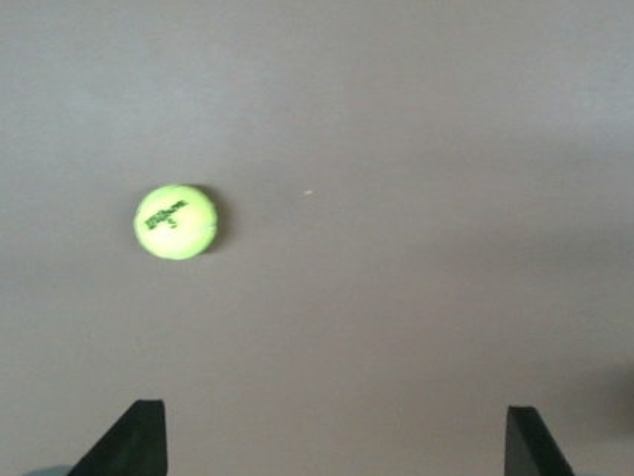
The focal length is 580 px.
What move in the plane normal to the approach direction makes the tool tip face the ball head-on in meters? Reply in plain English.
0.163 m left and 0.031 m up should do it.
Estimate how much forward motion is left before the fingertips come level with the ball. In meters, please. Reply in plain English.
0.344 m more.
